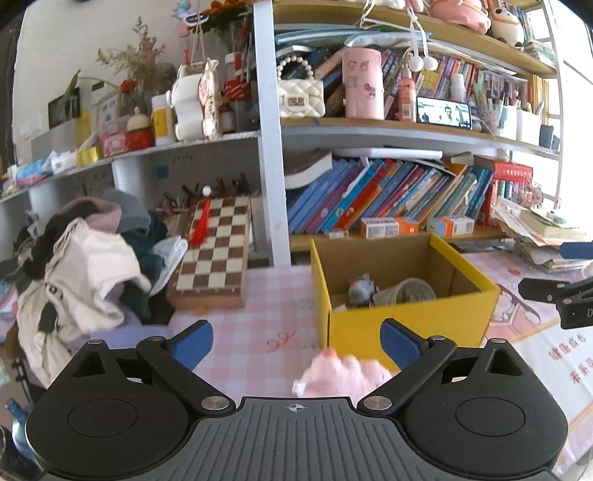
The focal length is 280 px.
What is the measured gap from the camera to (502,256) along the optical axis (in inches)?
24.45

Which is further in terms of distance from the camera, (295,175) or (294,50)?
(295,175)

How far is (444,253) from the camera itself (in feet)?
1.428

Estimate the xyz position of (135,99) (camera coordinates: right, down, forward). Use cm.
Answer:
(-45.9, -44.2, 59.1)

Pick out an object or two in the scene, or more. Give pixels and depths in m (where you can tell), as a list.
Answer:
- grey-blue plush (361, 289): 0.455 m
- yellow cardboard box (410, 323)
- pink plush toy (341, 377): 0.260 m
- chessboard case (215, 252): 0.524 m

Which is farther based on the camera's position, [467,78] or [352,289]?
[467,78]

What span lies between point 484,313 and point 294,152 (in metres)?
0.681

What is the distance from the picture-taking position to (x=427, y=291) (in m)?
0.384

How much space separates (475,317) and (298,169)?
0.474 meters

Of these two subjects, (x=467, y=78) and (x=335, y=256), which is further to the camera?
(x=467, y=78)

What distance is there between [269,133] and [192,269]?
0.307 m

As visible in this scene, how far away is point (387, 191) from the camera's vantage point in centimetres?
67.2

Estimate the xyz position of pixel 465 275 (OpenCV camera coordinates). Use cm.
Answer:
(25.9, 3.2, 37.1)

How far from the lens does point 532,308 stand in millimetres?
409

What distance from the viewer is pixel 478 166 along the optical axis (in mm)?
706

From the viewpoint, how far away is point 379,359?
0.320m

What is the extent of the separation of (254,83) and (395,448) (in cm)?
69.3

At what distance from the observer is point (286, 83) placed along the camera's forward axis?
49.6 cm
